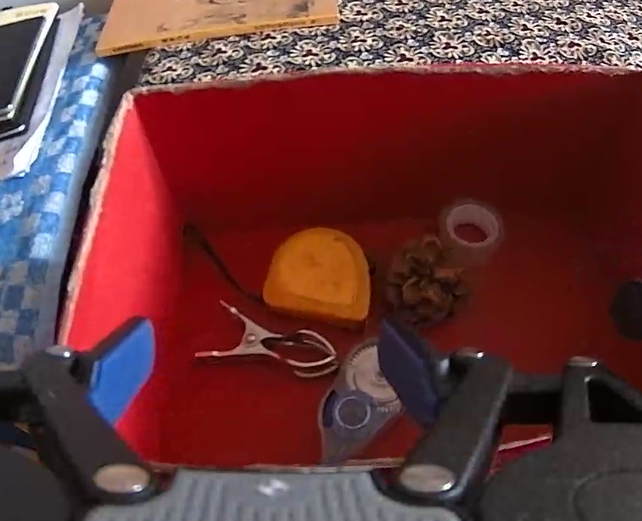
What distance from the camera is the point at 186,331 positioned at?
30.8 cm

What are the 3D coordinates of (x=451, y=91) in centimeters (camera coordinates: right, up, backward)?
(7.0, 8.7, -25.6)

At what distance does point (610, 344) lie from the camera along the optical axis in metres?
0.292

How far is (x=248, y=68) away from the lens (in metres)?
0.448

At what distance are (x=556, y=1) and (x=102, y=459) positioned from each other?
2.015 ft

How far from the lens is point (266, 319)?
0.309 metres

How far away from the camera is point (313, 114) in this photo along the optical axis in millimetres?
267

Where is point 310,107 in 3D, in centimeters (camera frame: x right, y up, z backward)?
(-0.5, 7.9, -26.2)

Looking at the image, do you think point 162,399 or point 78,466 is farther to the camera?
point 162,399

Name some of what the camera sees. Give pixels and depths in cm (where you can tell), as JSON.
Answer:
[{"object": "pinecone", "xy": [424, 280], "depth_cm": 28.4}, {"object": "correction tape dispenser", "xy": [359, 399], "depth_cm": 27.6}, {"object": "metal clip", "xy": [273, 351], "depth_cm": 29.6}, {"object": "orange tape measure", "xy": [315, 275], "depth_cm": 30.4}, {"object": "open red box", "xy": [330, 141], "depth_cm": 28.4}, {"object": "clear tape roll", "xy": [469, 226]}]

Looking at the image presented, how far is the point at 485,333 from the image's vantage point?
304 mm

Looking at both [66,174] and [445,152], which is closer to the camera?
[445,152]

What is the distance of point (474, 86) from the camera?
254mm

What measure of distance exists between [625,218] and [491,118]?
0.111 m

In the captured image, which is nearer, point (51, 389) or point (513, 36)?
point (51, 389)

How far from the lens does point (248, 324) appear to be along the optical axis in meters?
0.300

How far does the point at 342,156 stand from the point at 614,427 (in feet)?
0.798

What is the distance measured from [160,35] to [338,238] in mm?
317
